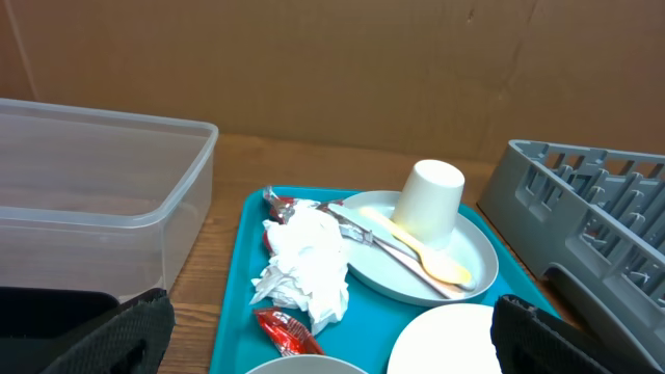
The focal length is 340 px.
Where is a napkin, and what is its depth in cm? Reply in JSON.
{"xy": [310, 264], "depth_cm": 28.4}
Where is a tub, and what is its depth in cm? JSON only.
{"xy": [94, 197], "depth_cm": 39.2}
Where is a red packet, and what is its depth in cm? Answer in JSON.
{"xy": [286, 331], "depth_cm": 25.8}
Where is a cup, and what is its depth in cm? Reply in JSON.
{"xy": [431, 203], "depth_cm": 36.5}
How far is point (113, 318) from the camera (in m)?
0.072
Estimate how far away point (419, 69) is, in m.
0.561
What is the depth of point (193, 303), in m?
0.289
